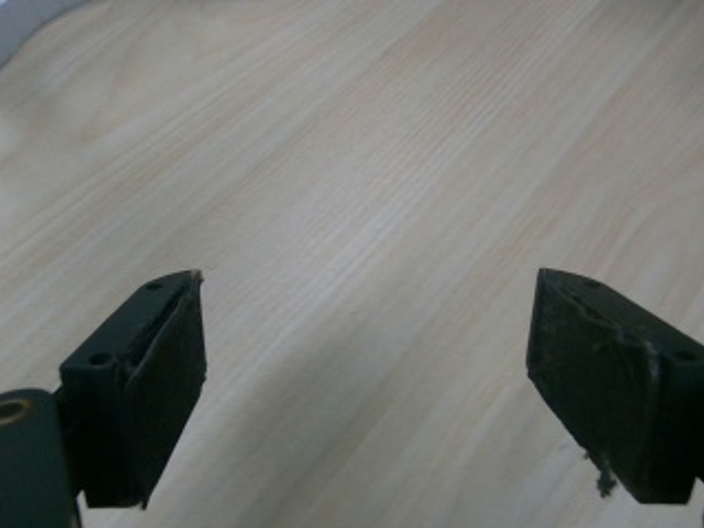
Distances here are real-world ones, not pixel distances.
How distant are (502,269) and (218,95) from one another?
121mm

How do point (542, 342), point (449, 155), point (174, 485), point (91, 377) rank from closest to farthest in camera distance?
point (91, 377), point (542, 342), point (174, 485), point (449, 155)

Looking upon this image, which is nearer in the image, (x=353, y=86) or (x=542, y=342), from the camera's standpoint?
(x=542, y=342)

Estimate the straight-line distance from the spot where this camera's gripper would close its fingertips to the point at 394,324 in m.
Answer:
0.038

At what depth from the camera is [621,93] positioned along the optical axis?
7.73 inches

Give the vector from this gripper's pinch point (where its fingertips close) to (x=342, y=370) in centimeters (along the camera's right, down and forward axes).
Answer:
(-0.7, 2.4, 2.8)

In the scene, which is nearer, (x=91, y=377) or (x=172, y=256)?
(x=91, y=377)

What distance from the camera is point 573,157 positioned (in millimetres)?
181

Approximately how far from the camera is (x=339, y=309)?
0.149 meters

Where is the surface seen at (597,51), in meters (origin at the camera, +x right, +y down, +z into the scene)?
(0.103, -0.090, 0.205)

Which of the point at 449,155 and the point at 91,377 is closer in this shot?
the point at 91,377

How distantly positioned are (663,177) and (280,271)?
145 millimetres

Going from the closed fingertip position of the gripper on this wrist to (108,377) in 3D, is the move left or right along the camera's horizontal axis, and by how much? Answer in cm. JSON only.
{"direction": "left", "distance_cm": 3.8}

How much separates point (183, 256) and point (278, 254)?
3.0 centimetres

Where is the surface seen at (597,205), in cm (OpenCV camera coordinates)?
(8.7, -2.1, 17.3)

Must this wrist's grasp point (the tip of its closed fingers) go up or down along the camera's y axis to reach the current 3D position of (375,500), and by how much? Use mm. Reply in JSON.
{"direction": "down", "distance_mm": 56}

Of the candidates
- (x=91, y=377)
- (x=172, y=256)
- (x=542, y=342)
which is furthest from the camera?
(x=172, y=256)

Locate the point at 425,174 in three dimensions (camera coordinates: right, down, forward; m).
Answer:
(0.026, -0.032, 0.172)

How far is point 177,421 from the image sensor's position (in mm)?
83

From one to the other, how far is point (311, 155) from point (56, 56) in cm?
11.0

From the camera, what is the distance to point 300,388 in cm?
13.9

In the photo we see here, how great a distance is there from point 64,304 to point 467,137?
0.490 ft

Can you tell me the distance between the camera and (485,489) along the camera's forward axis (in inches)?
5.20

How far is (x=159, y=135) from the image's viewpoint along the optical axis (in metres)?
0.170

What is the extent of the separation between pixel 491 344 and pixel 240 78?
0.440 feet

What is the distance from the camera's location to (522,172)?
176 mm

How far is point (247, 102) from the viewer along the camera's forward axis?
17.9 centimetres
